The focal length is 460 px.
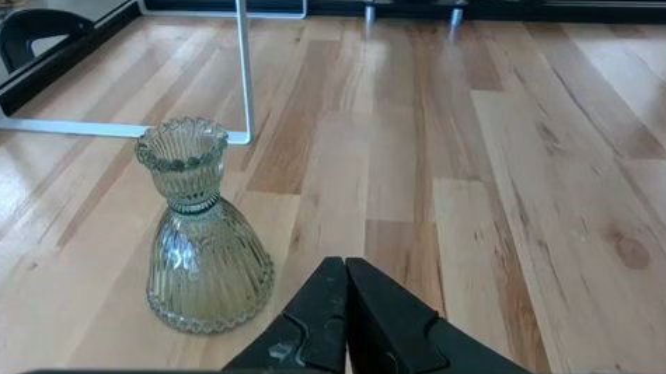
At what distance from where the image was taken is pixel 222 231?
21.5 centimetres

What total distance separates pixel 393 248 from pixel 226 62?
0.314 m

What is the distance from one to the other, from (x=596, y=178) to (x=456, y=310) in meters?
0.171

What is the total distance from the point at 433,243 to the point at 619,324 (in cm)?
10.1

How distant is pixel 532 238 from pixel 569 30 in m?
0.401

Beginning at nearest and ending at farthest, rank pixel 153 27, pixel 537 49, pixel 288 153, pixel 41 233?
1. pixel 41 233
2. pixel 288 153
3. pixel 537 49
4. pixel 153 27

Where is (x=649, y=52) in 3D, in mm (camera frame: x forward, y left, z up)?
(521, -343, 146)

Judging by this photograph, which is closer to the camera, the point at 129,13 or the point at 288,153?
the point at 288,153

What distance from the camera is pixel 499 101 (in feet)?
1.394

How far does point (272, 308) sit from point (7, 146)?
0.911 ft

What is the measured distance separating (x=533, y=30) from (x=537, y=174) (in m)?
0.315

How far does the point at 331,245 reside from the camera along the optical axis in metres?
0.273

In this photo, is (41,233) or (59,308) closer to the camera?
(59,308)

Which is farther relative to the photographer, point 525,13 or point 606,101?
point 525,13

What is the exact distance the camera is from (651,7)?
0.580m

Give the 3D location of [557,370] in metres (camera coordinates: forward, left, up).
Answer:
(0.213, -0.104, -0.086)

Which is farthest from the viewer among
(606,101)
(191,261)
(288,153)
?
(606,101)

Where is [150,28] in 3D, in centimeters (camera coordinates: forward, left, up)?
(57.0, 23.2, 20.1)

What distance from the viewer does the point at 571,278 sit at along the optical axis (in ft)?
0.850

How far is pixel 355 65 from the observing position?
48.4 centimetres

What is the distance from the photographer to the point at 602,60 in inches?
19.78

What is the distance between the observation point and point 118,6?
23.07 inches

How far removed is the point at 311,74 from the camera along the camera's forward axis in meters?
0.464
